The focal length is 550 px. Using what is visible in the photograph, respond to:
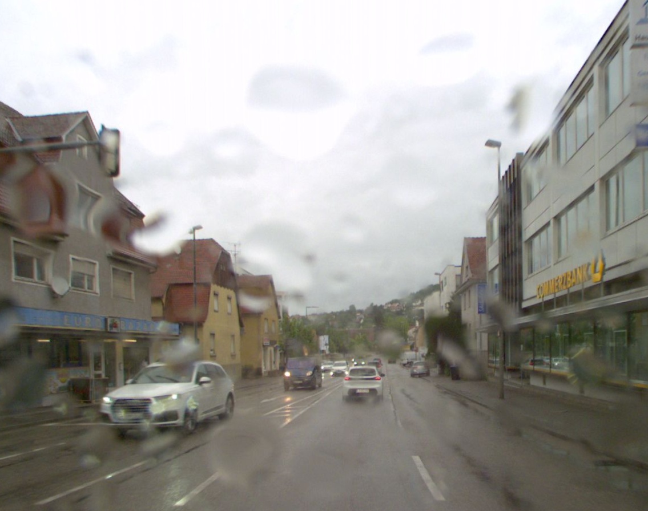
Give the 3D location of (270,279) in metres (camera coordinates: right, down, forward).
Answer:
(-5.62, 2.67, 59.90)

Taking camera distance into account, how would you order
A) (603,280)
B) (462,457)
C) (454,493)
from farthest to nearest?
(603,280), (462,457), (454,493)

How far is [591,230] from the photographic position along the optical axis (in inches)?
718

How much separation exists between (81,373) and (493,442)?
18.6 meters

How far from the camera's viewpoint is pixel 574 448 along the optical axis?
31.6 ft

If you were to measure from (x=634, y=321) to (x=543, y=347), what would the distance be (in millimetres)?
9948

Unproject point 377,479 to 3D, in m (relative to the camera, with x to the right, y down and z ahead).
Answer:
(0.71, 2.95, 7.00)

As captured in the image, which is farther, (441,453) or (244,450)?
(244,450)

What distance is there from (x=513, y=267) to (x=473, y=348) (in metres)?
16.9

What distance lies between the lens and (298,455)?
8.98 m

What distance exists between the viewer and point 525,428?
12.8 meters

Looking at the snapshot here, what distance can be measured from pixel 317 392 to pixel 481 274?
67.2 feet

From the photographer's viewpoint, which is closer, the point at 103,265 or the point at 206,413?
the point at 206,413

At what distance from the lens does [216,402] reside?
46.5 feet

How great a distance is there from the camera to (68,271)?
23211 mm

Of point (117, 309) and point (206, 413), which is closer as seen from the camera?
point (206, 413)

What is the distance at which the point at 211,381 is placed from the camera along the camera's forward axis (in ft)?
45.4

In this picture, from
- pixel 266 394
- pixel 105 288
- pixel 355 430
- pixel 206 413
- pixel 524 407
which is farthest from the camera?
pixel 266 394

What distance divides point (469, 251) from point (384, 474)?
137 feet

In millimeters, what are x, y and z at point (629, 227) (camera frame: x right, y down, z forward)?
(8083, -678, 14752)

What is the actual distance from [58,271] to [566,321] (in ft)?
63.5

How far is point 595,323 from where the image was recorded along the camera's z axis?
53.9 ft

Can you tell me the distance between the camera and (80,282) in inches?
949
